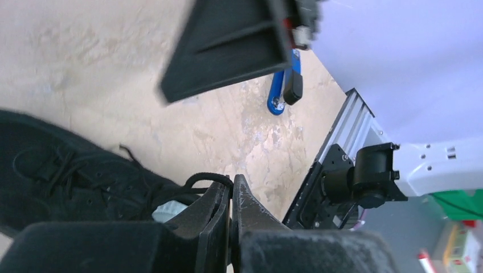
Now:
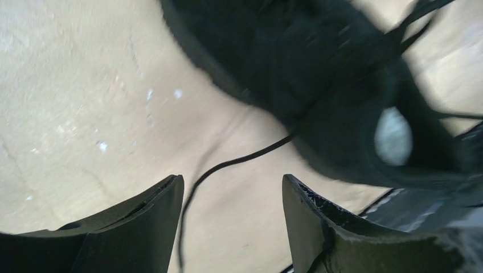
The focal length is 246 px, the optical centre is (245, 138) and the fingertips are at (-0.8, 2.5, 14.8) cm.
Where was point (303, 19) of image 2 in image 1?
[80, 191]
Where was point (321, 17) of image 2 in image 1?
[91, 186]
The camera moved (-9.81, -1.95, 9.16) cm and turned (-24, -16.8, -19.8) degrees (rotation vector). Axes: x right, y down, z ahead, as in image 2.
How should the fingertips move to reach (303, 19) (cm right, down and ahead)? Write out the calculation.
Match in image 1: (80, 191)
Lens distortion: small
Without the rotation = (80, 191) rotated by (24, 16.8, 19.8) degrees = (175, 45)
Shift in x = 175 - 303 = -128 px
Pixels from centre = 175 - 245 = -70 px
Depth = (focal length · move right - pixels from centre · move ahead) / shift = (246 · (-9.81) - (-70) · 9.16) / (-128) = (-2413.26 - (-641.2)) / (-128) = -1772.06 / (-128) = 13.8 cm
Right of the camera = (x - centre x) · depth / focal length = (303 - 245) · 13.8 / 246 = 3.3 cm
Down from the camera = (y - centre y) · depth / focal length = (19 - 138) · 13.8 / 246 = -6.7 cm
Offset = (right, down, depth) - fingertips = (3.3, -6.7, 13.8) - (-0.8, 2.5, 14.8) = (4.1, -9.2, -1.0) cm
Between the fingers? no
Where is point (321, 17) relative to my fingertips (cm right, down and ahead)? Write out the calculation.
Match in image 1: (91, 186)
Lens distortion: small
Without the rotation = (91, 186) rotated by (24, 16.8, 19.8) degrees = (184, 44)
Shift in x = 184 - 321 = -137 px
Pixels from centre = 184 - 245 = -61 px
Depth = (focal length · move right - pixels from centre · move ahead) / shift = (246 · (-9.81) - (-61) · 9.16) / (-137) = (-2413.26 - (-558.76)) / (-137) = -1854.5 / (-137) = 13.5 cm
Right of the camera ≈ 4.2 cm
Down from the camera ≈ -6.8 cm
Offset = (right, down, depth) - fingertips = (4.2, -6.8, 13.5) - (-0.8, 2.5, 14.8) = (5.0, -9.3, -1.3) cm
Between the fingers? no
